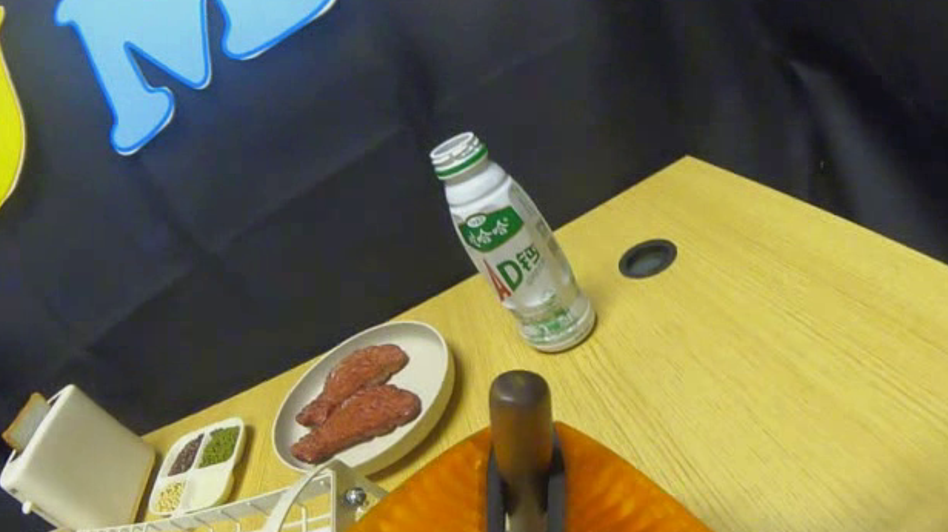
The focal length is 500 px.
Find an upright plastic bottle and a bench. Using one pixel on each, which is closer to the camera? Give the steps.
Upright plastic bottle: at (522, 249), depth ≈ 34.1 cm
Bench: at (836, 411), depth ≈ 21.8 cm
Compare the depths: 21.8 < 34.1
Answer: bench
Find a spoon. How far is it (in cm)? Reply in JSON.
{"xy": [522, 425], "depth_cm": 10.1}
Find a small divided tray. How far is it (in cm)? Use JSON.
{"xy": [200, 466], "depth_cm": 41.0}
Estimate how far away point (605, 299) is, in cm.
43.3
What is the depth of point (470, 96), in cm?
55.6
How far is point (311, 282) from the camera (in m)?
0.58
